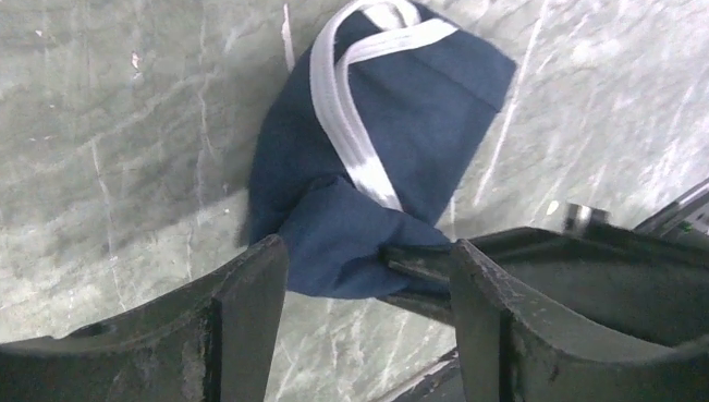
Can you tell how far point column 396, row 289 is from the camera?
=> 18.8 cm
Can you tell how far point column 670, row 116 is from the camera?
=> 35.2 cm
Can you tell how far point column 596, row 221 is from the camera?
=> 20.4 cm
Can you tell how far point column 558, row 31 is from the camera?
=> 23.6 cm
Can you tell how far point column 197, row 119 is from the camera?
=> 15.5 cm
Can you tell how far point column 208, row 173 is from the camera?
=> 16.5 cm
